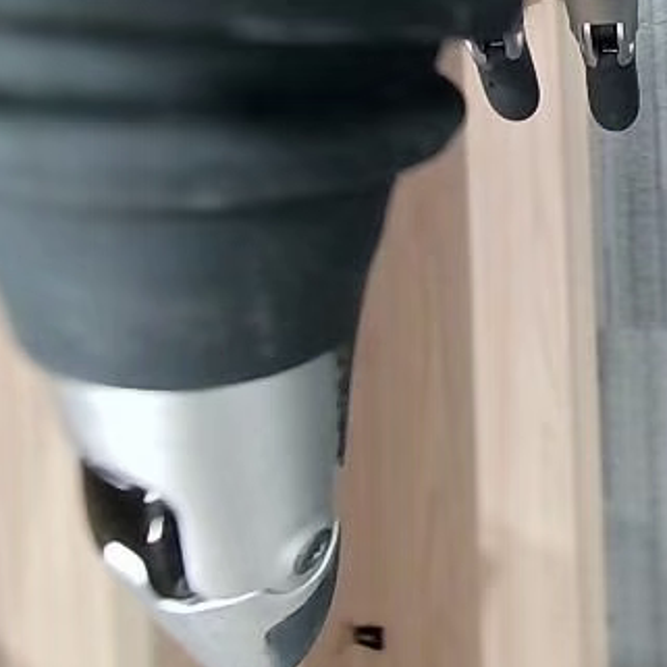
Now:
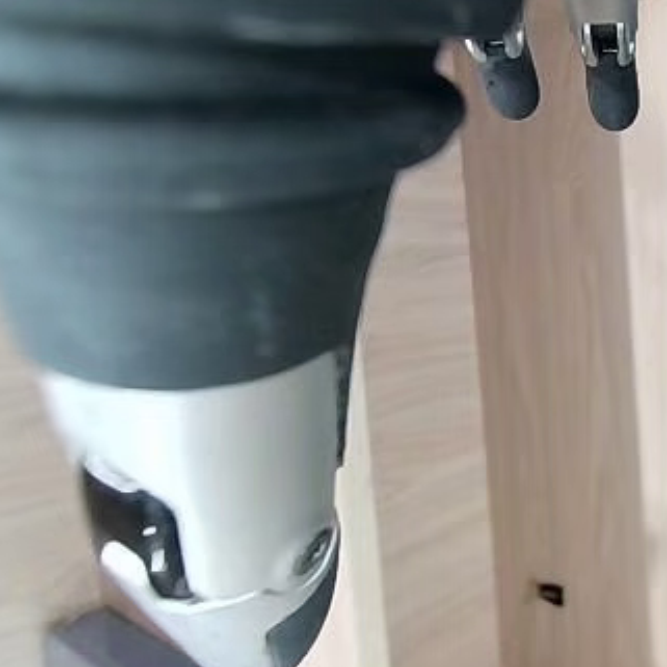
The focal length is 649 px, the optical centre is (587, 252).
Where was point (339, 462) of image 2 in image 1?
on the gripper
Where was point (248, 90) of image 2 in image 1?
on the gripper
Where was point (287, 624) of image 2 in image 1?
on the gripper
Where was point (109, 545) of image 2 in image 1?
on the gripper
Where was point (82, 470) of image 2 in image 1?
on the gripper
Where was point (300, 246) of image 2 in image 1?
on the gripper
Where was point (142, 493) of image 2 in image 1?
on the gripper
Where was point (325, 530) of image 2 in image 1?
on the gripper
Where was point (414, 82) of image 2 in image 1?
on the gripper
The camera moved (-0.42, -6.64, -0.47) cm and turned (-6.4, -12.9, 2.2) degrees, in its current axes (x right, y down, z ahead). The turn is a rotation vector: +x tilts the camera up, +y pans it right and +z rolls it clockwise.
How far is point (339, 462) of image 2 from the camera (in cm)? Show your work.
In image 1: it moves with the camera, so can't triangulate
Estimated depth ≈ 7.4 cm
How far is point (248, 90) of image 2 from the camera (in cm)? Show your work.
In image 1: it moves with the camera, so can't triangulate
Estimated depth ≈ 4.8 cm
